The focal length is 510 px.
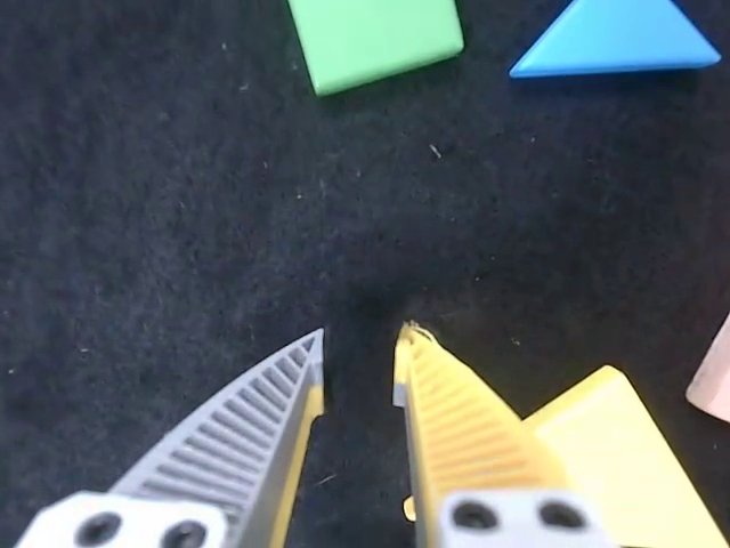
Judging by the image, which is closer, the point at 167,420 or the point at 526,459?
the point at 526,459

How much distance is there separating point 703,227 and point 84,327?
174 mm

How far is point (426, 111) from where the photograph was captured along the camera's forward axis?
13.7cm

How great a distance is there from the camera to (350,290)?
0.476 ft

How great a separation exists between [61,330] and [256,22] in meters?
0.102

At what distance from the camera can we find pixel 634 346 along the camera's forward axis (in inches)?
5.68

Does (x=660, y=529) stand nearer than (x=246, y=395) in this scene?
No

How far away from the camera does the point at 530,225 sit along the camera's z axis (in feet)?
0.462

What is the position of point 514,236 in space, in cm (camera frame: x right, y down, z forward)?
(4.1, -1.0, 14.1)

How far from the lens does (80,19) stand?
5.42 inches

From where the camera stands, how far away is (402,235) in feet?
0.467

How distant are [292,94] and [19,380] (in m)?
0.115

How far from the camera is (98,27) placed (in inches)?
5.42

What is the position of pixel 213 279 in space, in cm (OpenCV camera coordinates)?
(-4.2, 0.2, 14.6)

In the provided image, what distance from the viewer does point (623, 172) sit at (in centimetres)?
13.8

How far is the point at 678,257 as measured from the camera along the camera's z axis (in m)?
0.141

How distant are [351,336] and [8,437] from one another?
0.354ft

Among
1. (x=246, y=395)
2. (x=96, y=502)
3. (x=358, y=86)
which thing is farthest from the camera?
(x=358, y=86)

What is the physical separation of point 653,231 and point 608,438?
5.8cm

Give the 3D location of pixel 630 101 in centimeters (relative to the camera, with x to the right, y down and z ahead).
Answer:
(7.0, -4.5, 13.6)

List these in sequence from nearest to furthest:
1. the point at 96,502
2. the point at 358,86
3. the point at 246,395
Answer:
1. the point at 96,502
2. the point at 246,395
3. the point at 358,86

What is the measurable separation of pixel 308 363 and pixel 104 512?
0.170 feet

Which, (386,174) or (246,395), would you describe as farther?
(386,174)
